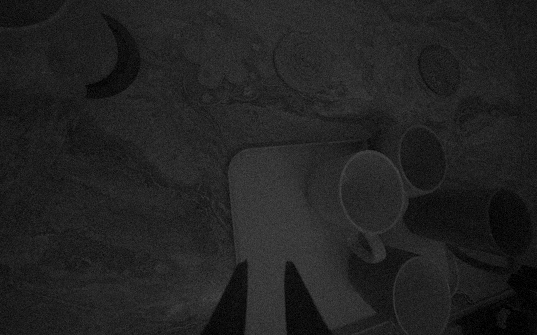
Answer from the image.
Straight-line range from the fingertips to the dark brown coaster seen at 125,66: 30.0 centimeters.
